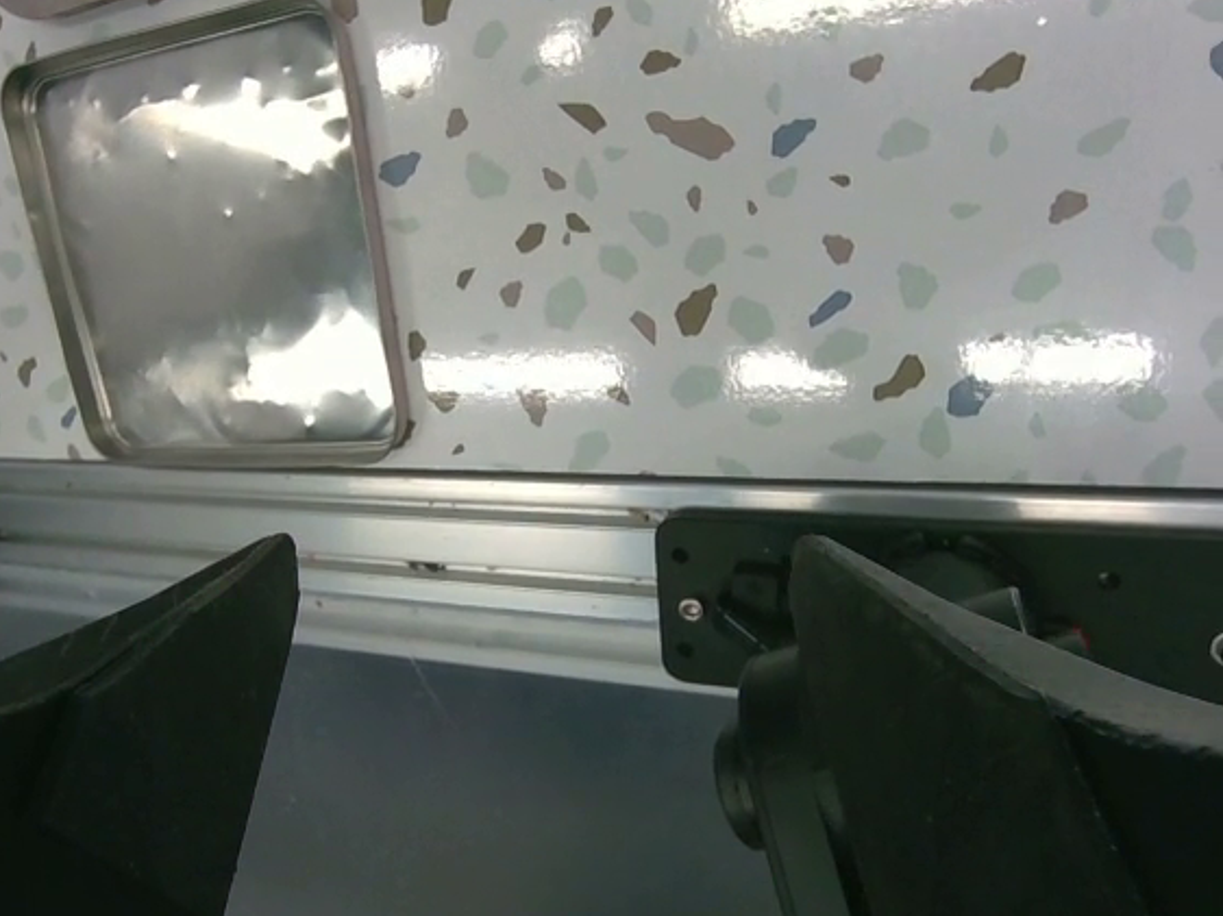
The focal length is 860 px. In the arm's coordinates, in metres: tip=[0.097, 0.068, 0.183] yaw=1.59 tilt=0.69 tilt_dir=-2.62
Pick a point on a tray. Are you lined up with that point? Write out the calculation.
Tray: at (192, 157)
Spot straight below the gripper: (730, 373)
Error right in the image ≈ -0.235 m
Error up in the image ≈ 0.079 m
Image right, in the arm's axes = (cos(yaw), sin(yaw)) = (cos(1.59), sin(1.59)) = (-0.019, 1.000)
Image up, in the arm's axes = (-sin(yaw), cos(yaw)) = (-1.000, -0.019)
Move = error right × image right + error up × image up = -0.235 × (-0.019, 1.000) + 0.079 × (-1.000, -0.019) = (-0.075, -0.237) m
New position = tip + move = (0.097, 0.068) + (-0.075, -0.237) = (0.022, -0.169) m
Length of the move = √((-0.075)² + (-0.237)²) = 0.249 m
Lined up (within 0.02 m)? 0.249 ≥ 0.02, so no
